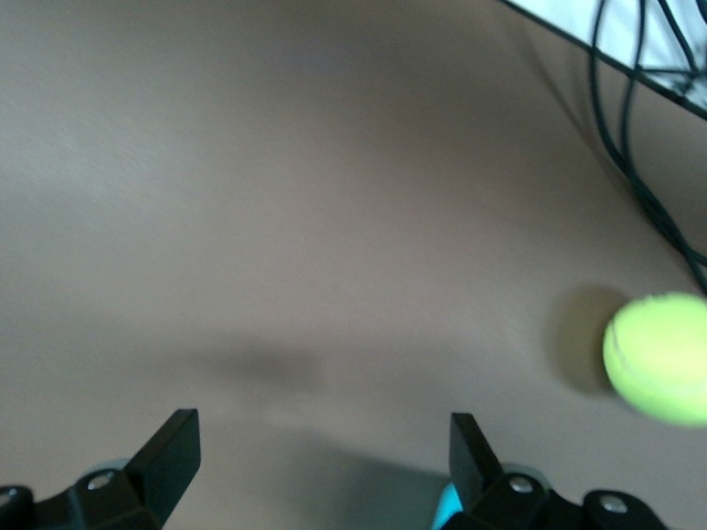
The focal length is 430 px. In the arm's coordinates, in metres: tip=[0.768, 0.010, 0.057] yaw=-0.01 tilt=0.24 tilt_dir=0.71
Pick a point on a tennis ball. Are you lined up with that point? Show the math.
Tennis ball: pixel (656, 334)
Spot straight below the gripper: (313, 386)
Gap right in the picture ~ 0.183 m
Gap up in the picture ~ 0.024 m
Picture right, in the arm's axes = (cos(yaw), sin(yaw)) = (cos(-0.01), sin(-0.01)) = (1.000, -0.010)
Picture up, in the arm's axes = (-sin(yaw), cos(yaw)) = (0.010, 1.000)
Move = gap right * picture right + gap up * picture up = 0.183 * (1.000, -0.010) + 0.024 * (0.010, 1.000) = (0.183, 0.022) m
New position = tip + move = (0.768, 0.010) + (0.183, 0.022) = (0.951, 0.032) m
Distance to move = sqrt(0.183**2 + 0.022**2) = 0.184 m
Lined up (within 0.02 m)? 0.184 >= 0.02, so no
